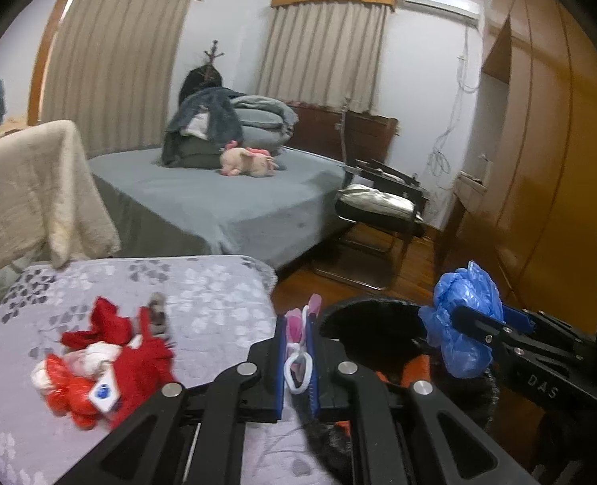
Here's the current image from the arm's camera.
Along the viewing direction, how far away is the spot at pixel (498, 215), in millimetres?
The spot at pixel (498, 215) sits about 719 mm away.
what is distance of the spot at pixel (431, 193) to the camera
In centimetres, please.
Depth: 209.9 cm.
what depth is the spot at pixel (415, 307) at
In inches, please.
It's 16.4 in away.
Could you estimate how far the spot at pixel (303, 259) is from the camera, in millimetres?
It's about 1490 mm away.
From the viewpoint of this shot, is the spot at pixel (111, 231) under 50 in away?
Yep
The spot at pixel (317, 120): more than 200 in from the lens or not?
Nope
